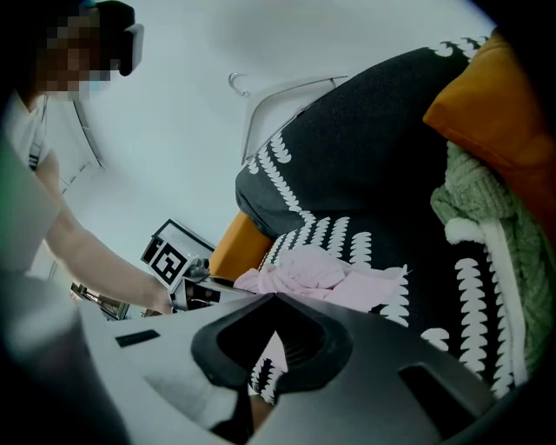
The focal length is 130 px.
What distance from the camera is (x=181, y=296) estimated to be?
194mm

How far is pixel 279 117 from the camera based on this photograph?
0.29 meters

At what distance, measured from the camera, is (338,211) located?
37.4 cm

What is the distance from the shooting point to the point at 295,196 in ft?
1.33

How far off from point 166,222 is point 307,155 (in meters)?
1.71

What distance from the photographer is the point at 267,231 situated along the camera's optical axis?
580mm

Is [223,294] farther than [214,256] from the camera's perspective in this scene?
No

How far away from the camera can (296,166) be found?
0.34 meters

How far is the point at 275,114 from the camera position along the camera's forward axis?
282 millimetres

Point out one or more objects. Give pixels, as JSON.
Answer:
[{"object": "cloth", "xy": [317, 270]}]

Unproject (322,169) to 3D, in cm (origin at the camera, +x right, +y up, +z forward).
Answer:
(11.1, 13.7, 31.3)

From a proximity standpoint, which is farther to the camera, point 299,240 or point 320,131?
point 299,240

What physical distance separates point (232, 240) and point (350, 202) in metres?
0.45

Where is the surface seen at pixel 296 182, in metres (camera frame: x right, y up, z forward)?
(0.052, 0.121, 0.373)

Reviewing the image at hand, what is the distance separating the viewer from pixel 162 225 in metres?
1.25

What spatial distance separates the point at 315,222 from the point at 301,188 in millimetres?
134

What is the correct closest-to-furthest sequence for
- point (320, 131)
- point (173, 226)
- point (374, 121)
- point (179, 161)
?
point (374, 121)
point (320, 131)
point (179, 161)
point (173, 226)

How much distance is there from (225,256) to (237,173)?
1.115 ft
